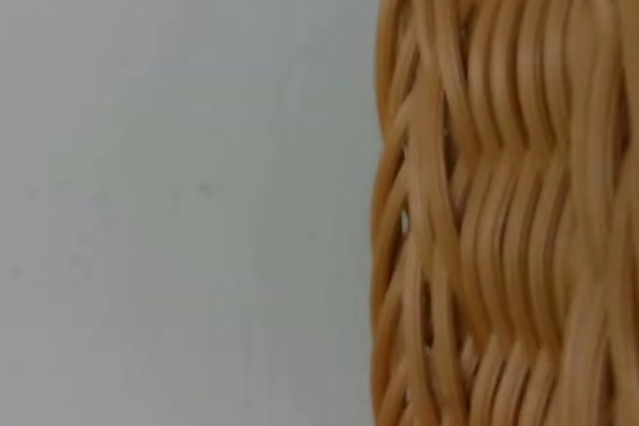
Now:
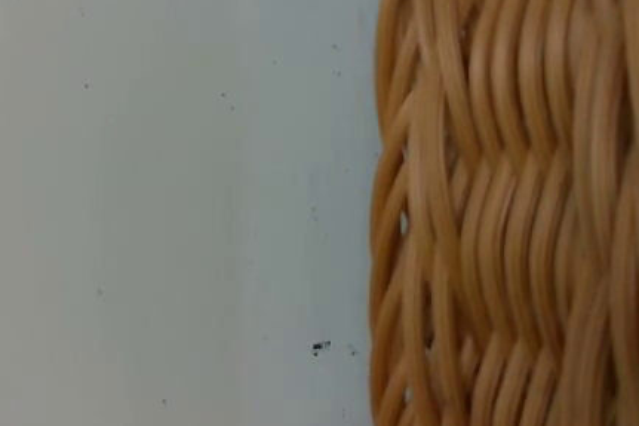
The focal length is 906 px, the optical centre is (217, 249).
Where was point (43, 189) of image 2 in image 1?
out of view
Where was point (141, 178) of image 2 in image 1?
out of view
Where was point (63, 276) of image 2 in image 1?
out of view
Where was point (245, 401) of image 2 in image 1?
out of view
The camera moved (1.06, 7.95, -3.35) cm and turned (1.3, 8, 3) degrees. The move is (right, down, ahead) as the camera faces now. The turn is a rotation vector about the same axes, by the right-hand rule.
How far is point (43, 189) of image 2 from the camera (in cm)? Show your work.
In image 1: out of view, so can't triangulate
Depth by eye ~ 21.9 cm
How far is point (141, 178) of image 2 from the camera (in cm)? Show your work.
In image 1: out of view, so can't triangulate
Depth by eye ~ 23.4 cm
